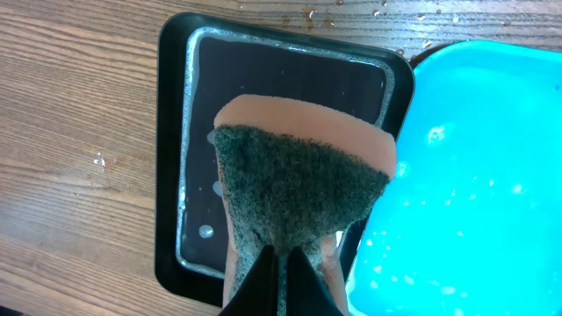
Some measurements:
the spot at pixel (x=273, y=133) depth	3.5 inches
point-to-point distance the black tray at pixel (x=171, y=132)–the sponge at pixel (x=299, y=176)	7.8 inches
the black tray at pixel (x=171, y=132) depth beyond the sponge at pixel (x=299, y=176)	6.5 inches
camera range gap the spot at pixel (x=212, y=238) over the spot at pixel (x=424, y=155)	2.6 inches
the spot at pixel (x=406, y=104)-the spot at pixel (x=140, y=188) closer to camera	the spot at pixel (x=406, y=104)
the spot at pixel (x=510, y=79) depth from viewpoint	8.2 inches
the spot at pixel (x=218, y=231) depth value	11.9 inches
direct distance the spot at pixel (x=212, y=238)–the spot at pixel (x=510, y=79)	11.8 inches
